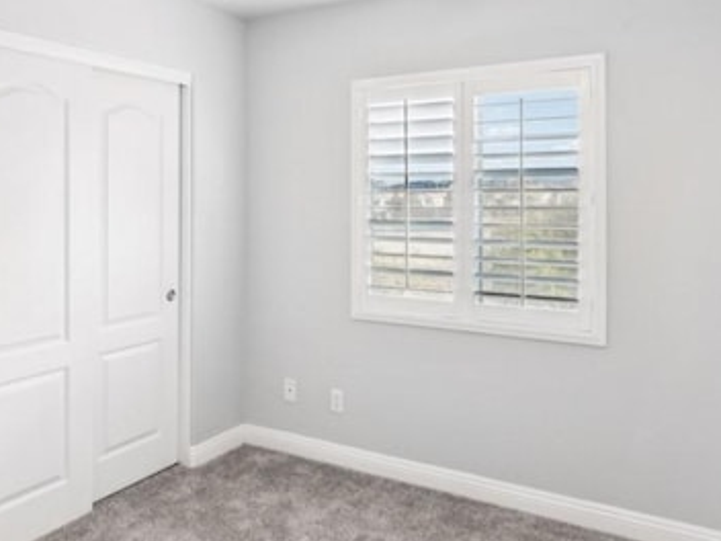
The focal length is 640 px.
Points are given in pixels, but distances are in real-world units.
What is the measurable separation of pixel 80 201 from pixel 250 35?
147 cm

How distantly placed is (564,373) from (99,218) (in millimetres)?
2304

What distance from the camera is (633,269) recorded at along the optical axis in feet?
8.97

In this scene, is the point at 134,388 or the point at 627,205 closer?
the point at 627,205

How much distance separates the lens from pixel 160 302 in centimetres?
345

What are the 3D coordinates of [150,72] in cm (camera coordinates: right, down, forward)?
(-107, -101, 317)

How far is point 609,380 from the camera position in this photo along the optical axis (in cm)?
284

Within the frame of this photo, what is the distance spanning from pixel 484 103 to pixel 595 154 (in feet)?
1.92

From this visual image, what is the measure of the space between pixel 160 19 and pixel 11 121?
0.98m

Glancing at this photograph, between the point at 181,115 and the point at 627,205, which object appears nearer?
the point at 627,205

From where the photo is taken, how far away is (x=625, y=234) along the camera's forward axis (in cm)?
274

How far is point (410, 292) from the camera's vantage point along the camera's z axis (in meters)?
3.34

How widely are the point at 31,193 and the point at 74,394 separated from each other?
942 millimetres

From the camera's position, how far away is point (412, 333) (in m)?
3.35

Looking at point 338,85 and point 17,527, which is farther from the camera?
point 338,85

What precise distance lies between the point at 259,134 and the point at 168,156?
0.59 meters

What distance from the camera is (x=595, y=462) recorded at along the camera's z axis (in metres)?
2.91

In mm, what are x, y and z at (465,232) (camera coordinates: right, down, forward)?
(523, -196, 3119)

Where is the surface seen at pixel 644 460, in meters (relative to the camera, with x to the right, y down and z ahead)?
(1.22, 0.80, 2.80)

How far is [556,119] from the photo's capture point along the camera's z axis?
112 inches

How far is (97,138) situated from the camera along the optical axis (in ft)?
9.85
